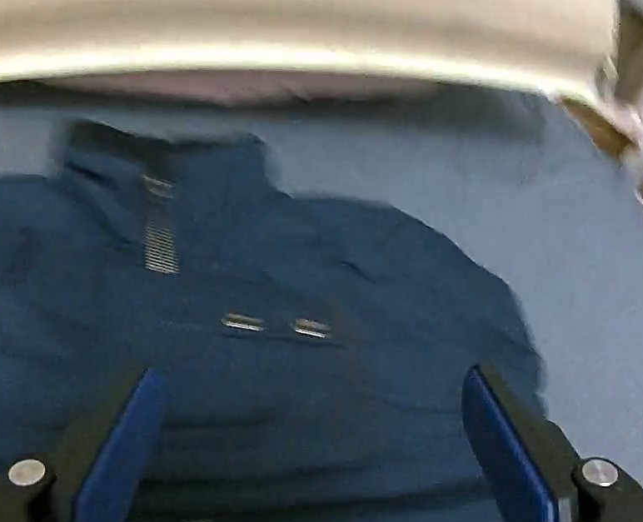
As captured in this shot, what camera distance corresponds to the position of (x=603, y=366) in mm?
432

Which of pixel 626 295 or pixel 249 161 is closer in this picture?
pixel 249 161

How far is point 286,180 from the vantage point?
0.48 meters

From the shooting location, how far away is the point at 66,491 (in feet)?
0.22

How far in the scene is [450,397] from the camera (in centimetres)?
33.2

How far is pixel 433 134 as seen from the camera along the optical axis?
2.077 feet

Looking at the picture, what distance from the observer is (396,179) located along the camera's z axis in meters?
0.54

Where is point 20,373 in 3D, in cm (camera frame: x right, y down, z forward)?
(-17.2, 6.6, 25.1)

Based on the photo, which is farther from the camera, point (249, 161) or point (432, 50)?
point (432, 50)

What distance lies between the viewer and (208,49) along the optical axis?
44.2cm

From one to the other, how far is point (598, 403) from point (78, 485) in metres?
0.45

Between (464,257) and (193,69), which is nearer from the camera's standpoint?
(464,257)

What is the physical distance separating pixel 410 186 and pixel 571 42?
0.28 m

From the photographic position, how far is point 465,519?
278 millimetres

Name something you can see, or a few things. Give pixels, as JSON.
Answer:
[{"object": "jacket", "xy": [159, 358]}]

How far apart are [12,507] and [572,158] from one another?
2.782 ft

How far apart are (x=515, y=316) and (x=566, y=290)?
14.6 cm

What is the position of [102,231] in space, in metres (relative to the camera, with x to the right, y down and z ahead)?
(-0.155, -0.020, 0.339)
